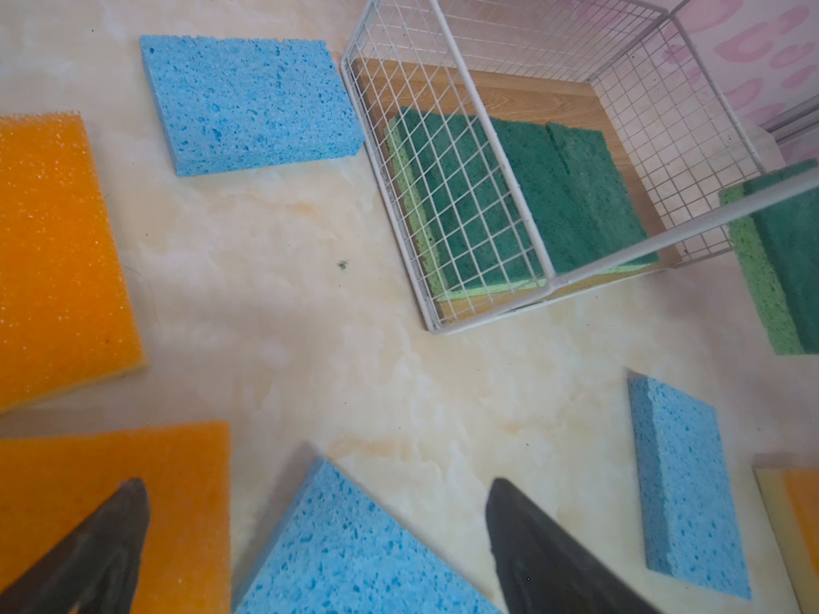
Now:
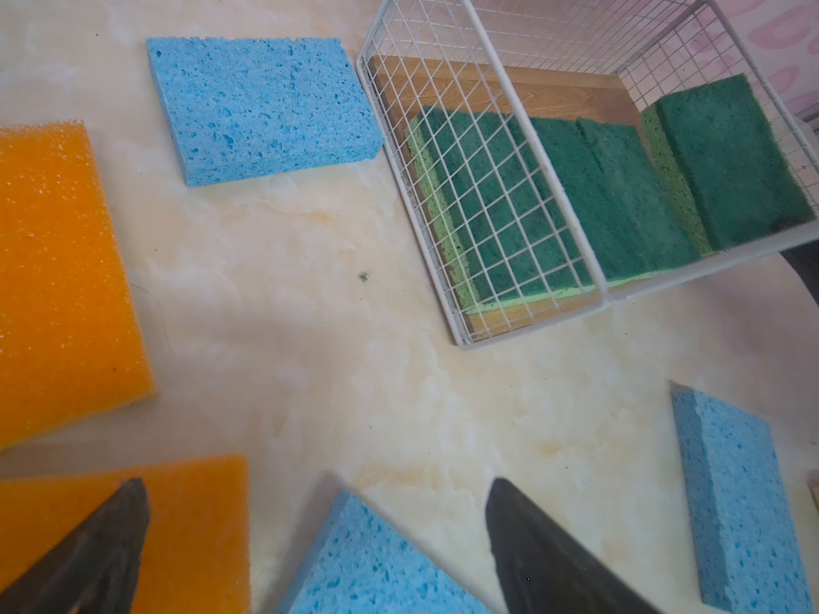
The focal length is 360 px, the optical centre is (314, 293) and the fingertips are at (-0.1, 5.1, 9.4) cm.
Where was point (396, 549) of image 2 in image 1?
[365, 510]
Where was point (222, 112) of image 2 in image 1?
[211, 107]
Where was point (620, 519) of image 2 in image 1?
[574, 492]
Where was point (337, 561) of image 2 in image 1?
[310, 519]
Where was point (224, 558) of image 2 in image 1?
[206, 510]
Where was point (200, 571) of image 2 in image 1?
[184, 522]
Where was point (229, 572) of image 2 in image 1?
[211, 523]
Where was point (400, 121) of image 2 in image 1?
[380, 121]
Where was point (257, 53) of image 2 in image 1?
[246, 52]
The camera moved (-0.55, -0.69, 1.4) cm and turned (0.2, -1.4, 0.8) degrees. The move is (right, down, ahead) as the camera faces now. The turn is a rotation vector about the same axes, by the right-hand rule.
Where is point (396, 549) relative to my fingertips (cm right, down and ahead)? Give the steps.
In image 1: (365, 510)
Lens distortion: small
Without the rotation = (365, 510) rotated by (-0.2, 1.4, -0.8) degrees = (377, 512)
Parallax in y = 512 − 549 = -37 px
Pixels from centre = 512 − 293 = 219 px
Depth = (focal length × move down − pixels from centre × move ahead) ÷ parallax = (360 × (-0.69) − 219 × 1.4) ÷ (-37) = (-248.4 − 306.6) ÷ (-37) = -555 ÷ (-37) = 15.0 cm
Right of the camera ≈ 3.5 cm
Down from the camera ≈ 10.0 cm
Offset = (right, down, depth) − fingertips = (3.5, 10.0, 15.0) − (-0.1, 5.1, 9.4) = (3.6, 4.9, 5.6) cm
Would closing now pinch that exact spot? no
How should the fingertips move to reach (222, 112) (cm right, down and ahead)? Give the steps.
In image 1: (211, 107)
Lens distortion: small
Without the rotation = (211, 107) rotated by (-0.2, 1.4, -0.8) degrees = (218, 111)
Parallax in x = 218 − 222 = -4 px, too small to triangulate
Estimated depth ≈ 18.7 cm
Right of the camera ≈ -4.8 cm
Down from the camera ≈ -8.8 cm
Offset = (right, down, depth) − fingertips = (-4.8, -8.8, 18.7) − (-0.1, 5.1, 9.4) = (-4.7, -13.9, 9.3) cm
Would closing now pinch that exact spot? no
